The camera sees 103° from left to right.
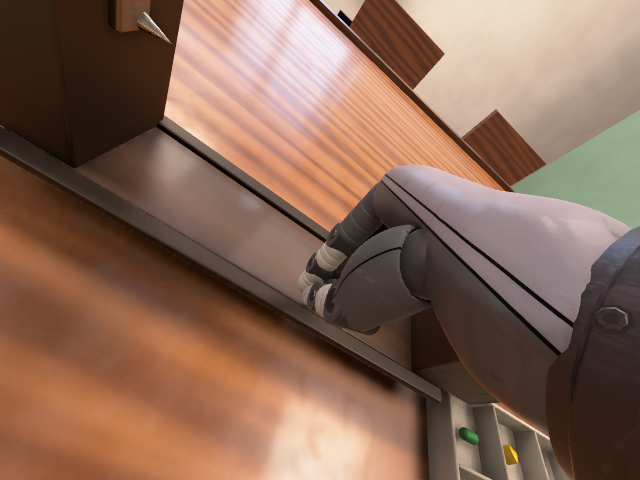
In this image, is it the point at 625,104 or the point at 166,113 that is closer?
the point at 166,113

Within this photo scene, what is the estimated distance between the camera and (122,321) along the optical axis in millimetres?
155

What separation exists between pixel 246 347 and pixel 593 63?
4.370 metres

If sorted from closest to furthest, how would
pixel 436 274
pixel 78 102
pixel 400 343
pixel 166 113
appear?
pixel 436 274
pixel 78 102
pixel 400 343
pixel 166 113

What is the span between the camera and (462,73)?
3.047m

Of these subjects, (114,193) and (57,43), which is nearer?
(57,43)

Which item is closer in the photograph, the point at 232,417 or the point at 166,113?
the point at 232,417

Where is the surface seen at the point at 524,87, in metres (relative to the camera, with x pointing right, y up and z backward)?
(2.397, 1.788, -2.994)

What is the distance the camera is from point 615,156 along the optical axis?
1.902 m

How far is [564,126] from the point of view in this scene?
124.05 inches

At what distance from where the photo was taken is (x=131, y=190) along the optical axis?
0.167 metres

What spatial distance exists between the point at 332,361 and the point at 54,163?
232 millimetres

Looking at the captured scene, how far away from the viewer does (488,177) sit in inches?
41.63

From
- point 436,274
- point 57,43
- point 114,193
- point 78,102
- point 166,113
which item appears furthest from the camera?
point 166,113

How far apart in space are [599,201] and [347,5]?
3.102 m

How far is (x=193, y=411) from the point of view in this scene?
0.152m

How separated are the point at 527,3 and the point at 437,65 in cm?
88.1

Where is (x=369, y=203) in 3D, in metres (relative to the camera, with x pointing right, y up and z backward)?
(0.025, 0.019, -0.130)

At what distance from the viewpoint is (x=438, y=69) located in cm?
307.7

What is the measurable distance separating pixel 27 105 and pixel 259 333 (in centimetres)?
18.6

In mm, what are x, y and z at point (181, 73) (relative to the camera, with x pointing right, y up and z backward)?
(-163, 196, -301)

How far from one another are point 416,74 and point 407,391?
70.69 inches

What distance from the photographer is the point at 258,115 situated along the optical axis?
0.346m
